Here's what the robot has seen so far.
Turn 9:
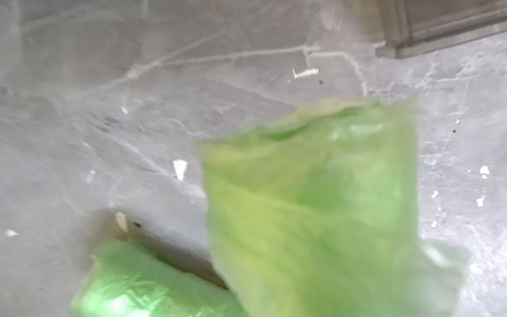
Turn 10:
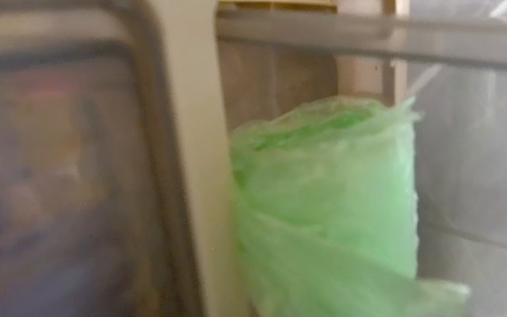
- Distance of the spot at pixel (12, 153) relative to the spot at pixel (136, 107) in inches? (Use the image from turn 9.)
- 3in
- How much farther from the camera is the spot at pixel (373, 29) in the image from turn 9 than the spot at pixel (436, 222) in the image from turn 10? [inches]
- 3in
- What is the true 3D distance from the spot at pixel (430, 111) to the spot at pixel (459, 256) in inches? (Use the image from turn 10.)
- 2in
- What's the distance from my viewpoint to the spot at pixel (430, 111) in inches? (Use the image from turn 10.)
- 5in
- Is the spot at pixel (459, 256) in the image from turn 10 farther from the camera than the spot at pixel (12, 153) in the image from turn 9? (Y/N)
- N
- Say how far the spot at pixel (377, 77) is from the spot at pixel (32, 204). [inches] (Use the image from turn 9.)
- 8in
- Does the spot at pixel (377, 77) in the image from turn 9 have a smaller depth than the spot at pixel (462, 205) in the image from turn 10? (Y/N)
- N
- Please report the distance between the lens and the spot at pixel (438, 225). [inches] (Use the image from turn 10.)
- 5in
